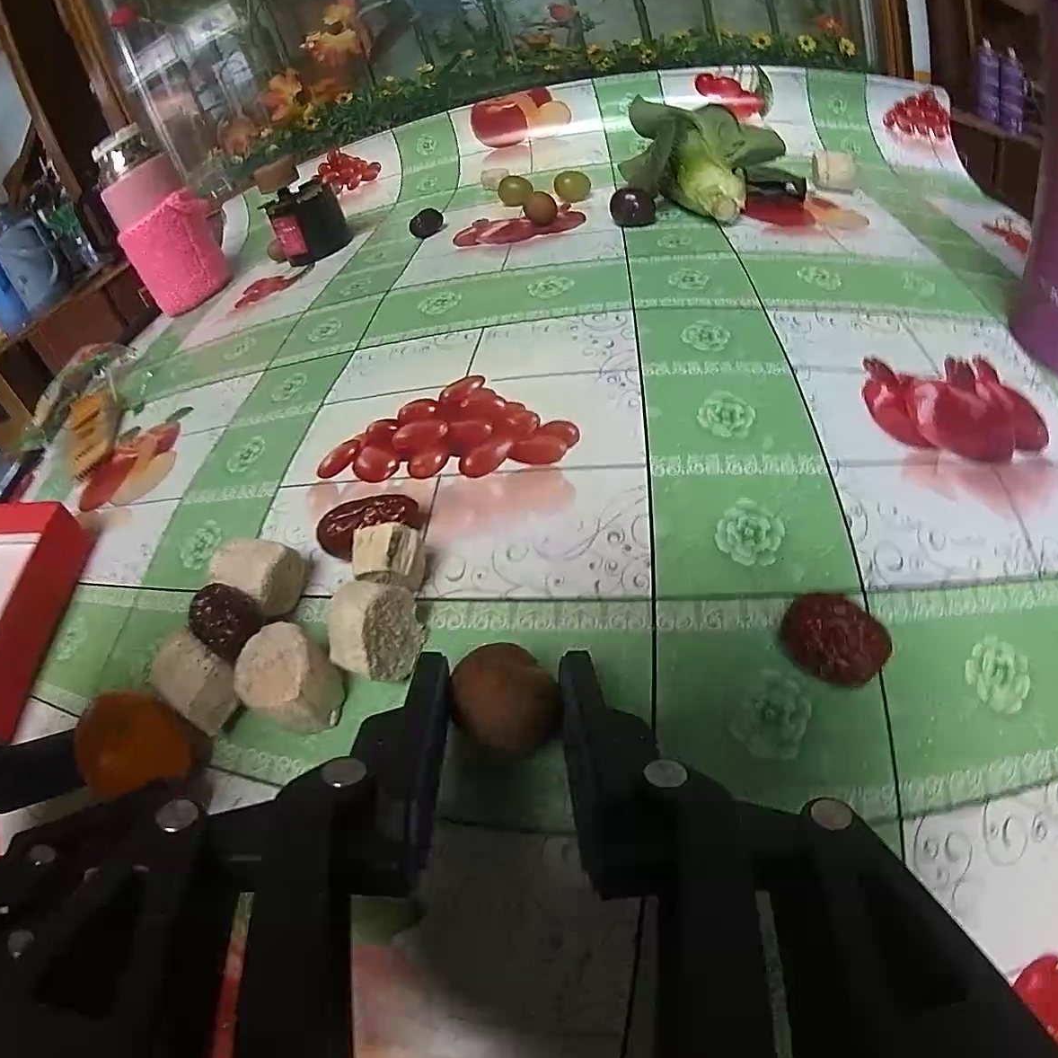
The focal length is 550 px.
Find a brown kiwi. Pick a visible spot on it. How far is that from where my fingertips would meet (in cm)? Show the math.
Where the fingertips would meet: pixel (503, 683), depth: about 12.9 cm
Brown kiwi: pixel (504, 699), depth: about 11.1 cm
Ahead = object depth - fingertip depth = 11.1 - 12.9 = -1.8 cm
Right of the fingertips: about 0.0 cm
Down from the fingertips: about -0.2 cm
Distance = sqrt(ahead^2 + right^2 + down^2) = sqrt((-1.8)^2 + 0.0^2 + (-0.2)^2) = 1.8 cm
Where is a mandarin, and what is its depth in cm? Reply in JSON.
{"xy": [134, 744], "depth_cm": 11.2}
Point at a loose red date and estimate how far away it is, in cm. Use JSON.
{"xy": [834, 638], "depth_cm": 10.3}
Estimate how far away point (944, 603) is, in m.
0.111
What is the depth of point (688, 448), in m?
0.165
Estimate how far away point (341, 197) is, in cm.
45.9
